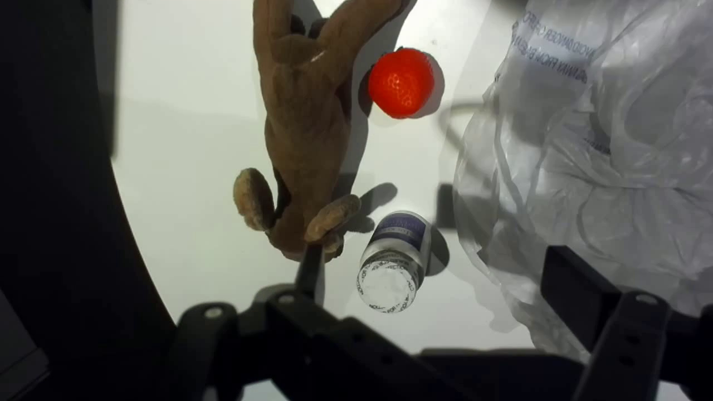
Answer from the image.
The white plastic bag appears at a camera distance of 27.2 centimeters.
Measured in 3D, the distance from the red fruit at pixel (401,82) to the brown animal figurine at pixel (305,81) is 6.5 centimeters.
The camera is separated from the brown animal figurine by 22.9 centimeters.
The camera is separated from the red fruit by 26.0 centimeters.
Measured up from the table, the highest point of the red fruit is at 4.4 centimeters.
